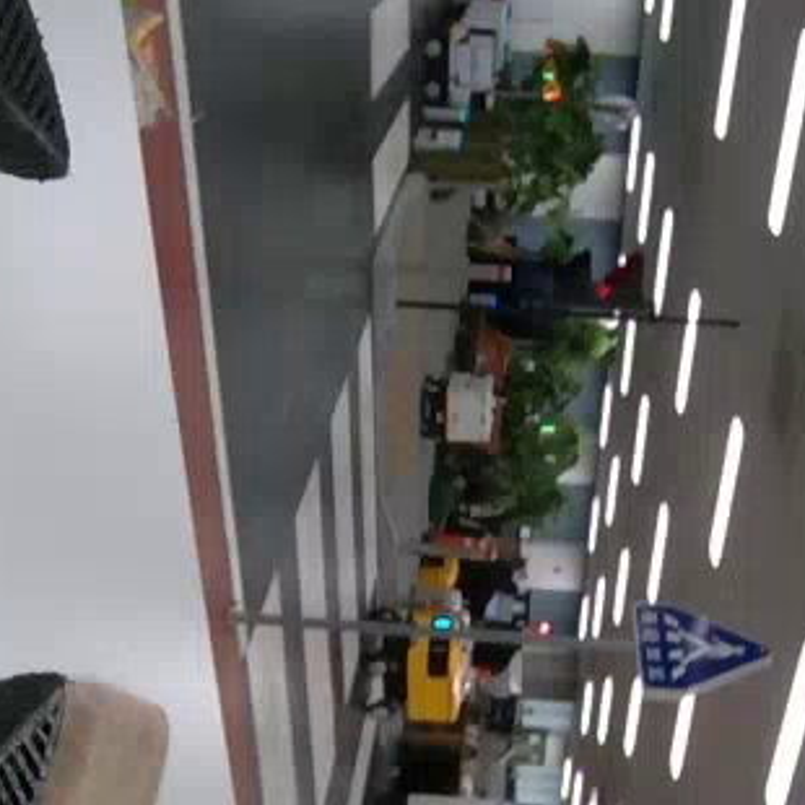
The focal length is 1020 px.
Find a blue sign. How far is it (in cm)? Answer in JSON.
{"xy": [686, 653], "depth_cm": 368.7}
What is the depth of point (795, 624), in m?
5.788
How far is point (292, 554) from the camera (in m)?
4.984
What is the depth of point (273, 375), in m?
4.426
